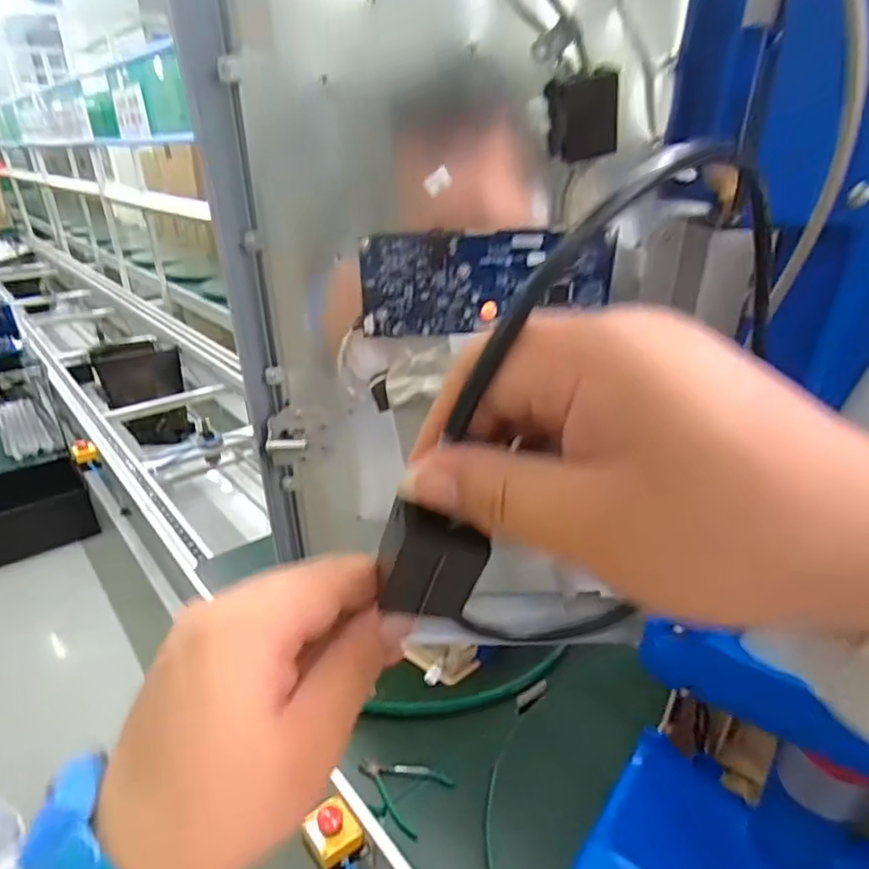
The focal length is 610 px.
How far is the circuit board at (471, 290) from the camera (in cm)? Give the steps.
Edge pixels: (360, 285), (612, 280)
Physical size across the line of sight ≈ 17.3 cm
Size in pixels = √((612 − 360)² + (285 − 280)²) = 252 px
Depth = focal length × physical size / size in pixels = 610 × 17.3 / 252 = 41.9 cm
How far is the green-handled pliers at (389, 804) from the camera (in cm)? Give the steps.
Edge pixels: (358, 766), (455, 786)
Physical size across the line of sight ≈ 15.9 cm
Size in pixels = √((455 − 358)² + (786 − 766)²) = 99 px
Depth = focal length × physical size / size in pixels = 610 × 15.9 / 99 = 98.0 cm
